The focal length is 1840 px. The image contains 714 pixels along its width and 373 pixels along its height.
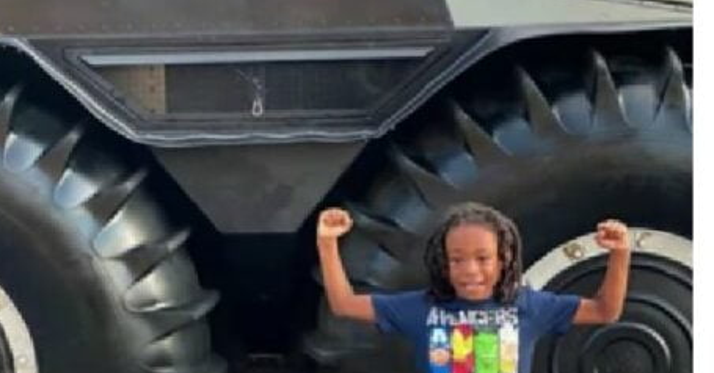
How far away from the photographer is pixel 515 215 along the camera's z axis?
4231 millimetres

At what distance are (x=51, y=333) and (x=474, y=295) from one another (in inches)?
39.8

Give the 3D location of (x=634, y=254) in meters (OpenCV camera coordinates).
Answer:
(0.63, 0.16, 4.26)

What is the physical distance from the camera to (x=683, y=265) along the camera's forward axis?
4272mm

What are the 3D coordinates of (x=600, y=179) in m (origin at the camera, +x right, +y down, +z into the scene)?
(0.55, -0.02, 4.24)

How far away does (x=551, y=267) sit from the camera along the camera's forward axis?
426 cm

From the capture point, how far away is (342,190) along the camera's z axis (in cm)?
438

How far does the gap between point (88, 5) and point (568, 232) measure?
1213 millimetres

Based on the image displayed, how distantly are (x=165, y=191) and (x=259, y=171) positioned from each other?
0.28 m

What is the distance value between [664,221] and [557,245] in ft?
0.81

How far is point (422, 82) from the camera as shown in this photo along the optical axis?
417 centimetres

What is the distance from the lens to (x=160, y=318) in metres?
4.20

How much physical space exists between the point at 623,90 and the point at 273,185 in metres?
0.83

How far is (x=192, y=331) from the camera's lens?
4297mm

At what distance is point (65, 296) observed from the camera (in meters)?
4.15

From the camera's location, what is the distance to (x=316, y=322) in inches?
177

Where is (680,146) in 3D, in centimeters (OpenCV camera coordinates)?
(73, -9, 425)

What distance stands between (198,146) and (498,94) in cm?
72
